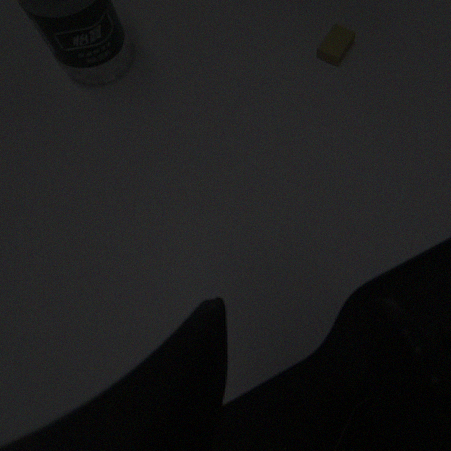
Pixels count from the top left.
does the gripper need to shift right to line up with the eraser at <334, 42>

yes

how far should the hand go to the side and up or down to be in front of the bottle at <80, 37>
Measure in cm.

14.8 centimetres left, 7.2 centimetres up

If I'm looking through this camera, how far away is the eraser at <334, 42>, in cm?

about 38.5 centimetres

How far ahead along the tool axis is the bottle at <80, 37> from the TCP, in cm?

about 24.6 centimetres

